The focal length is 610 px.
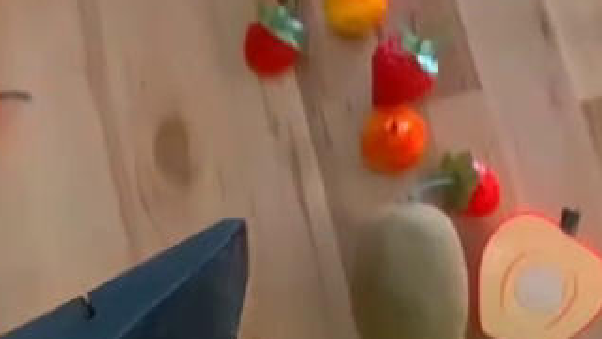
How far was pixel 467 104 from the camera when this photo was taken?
0.956ft

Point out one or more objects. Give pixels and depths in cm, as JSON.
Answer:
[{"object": "brown kiwi", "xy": [411, 289], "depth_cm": 23.6}]

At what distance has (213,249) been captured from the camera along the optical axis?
0.092 m

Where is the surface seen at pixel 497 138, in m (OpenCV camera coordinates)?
(0.096, -0.015, 0.287)

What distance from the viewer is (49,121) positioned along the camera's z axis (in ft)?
1.023

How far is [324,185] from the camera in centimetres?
29.2

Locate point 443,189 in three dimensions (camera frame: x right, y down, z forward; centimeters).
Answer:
(6.7, 0.9, 27.9)

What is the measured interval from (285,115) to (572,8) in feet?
0.517

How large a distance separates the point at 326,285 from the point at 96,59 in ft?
0.521

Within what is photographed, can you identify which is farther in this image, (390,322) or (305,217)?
(305,217)

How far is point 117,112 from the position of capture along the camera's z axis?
0.309 metres

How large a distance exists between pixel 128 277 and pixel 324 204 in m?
0.211

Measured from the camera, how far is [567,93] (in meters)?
0.287

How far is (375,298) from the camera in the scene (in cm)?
24.1

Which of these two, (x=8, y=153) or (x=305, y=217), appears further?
(x=8, y=153)

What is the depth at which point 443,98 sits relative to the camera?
0.293m

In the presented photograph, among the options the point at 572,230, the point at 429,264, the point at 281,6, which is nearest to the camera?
the point at 429,264

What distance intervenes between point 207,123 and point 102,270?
82mm
